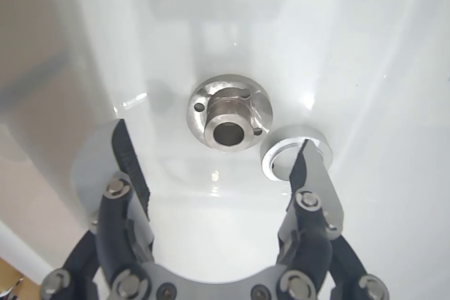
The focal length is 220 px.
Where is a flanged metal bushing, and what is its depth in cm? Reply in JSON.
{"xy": [230, 110], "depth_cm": 12.8}
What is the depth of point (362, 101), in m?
0.140
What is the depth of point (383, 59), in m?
0.123
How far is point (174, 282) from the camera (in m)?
0.060
